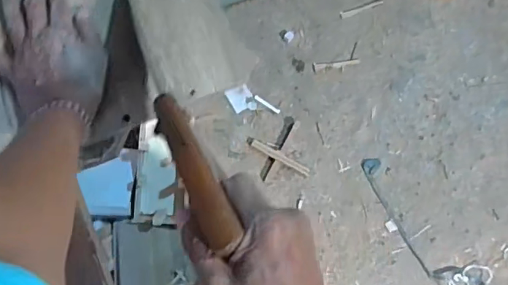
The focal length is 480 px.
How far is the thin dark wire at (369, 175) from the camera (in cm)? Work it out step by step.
Endpoints: (372, 158), (429, 278)
True span ≈ 32.6 cm
Span in pixels = √((429 - 372)² + (278 - 158)²) = 133 px
Distance from the camera = focal length · true span / span in pixels = 480 · 32.6 / 133 = 117.7 cm
